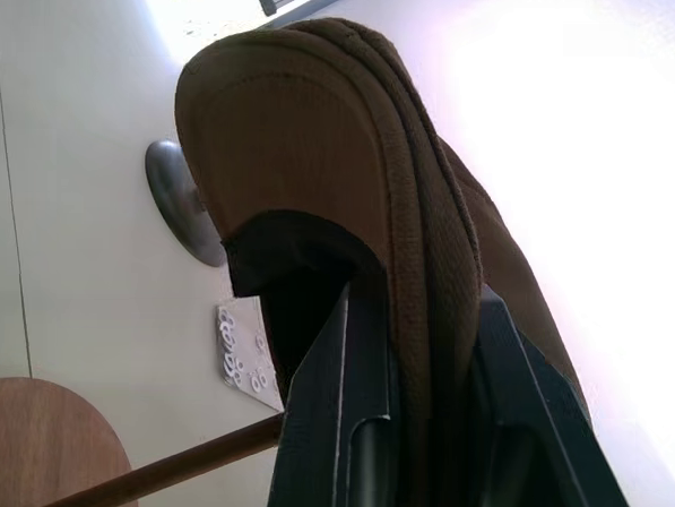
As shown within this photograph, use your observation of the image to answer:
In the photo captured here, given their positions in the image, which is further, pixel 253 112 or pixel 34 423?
pixel 34 423

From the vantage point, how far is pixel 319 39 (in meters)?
0.080

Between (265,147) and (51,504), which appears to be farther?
(51,504)

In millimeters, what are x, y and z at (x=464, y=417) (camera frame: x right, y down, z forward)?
(17, 23, 61)

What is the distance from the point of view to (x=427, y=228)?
0.066 metres

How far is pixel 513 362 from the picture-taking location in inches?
2.38

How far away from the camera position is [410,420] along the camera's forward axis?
0.201ft

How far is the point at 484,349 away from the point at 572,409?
0.014 metres

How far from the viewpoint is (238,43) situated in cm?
9.7

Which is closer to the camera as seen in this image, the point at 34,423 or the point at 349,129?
the point at 349,129

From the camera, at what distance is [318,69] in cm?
8.2

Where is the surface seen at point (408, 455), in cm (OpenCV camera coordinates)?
(1.0, 2.8, 6.2)

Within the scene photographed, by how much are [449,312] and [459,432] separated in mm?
17

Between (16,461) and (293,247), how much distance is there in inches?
8.39

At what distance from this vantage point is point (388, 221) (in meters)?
0.067

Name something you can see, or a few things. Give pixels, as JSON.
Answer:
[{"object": "thin pole", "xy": [155, 477]}]

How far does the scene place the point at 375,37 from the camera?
0.078 m

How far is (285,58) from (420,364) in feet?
0.208
